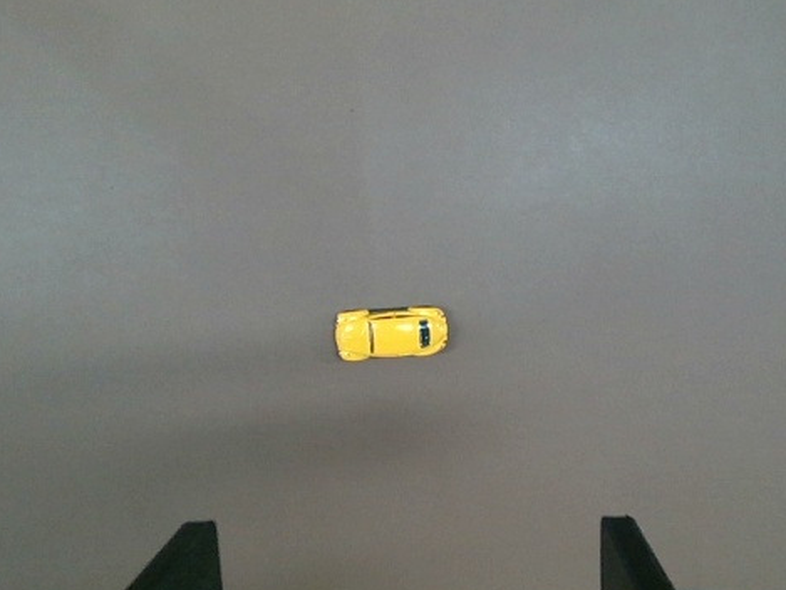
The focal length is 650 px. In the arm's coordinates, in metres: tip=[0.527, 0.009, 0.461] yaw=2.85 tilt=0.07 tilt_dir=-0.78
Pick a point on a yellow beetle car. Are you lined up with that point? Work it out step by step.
Yellow beetle car: at (401, 331)
Spot straight below the gripper: (468, 313)
Gap right in the picture ≈ -0.059 m
Gap up in the picture ≈ -0.011 m
Picture right, in the arm's axes = (cos(yaw), sin(yaw)) = (cos(2.85), sin(2.85)) = (-0.958, 0.287)
Picture up, in the arm's axes = (-sin(yaw), cos(yaw)) = (-0.287, -0.958)
Move = gap right × picture right + gap up × picture up = -0.059 × (-0.958, 0.287) + (-0.011) × (-0.287, -0.958) = (0.060, -0.006) m
New position = tip + move = (0.527, 0.009) + (0.060, -0.006) = (0.587, 0.003) m
Length of the move = √(0.060² + (-0.006)²) = 0.060 m
Lined up (within 0.02 m)? 0.060 ≥ 0.02, so no
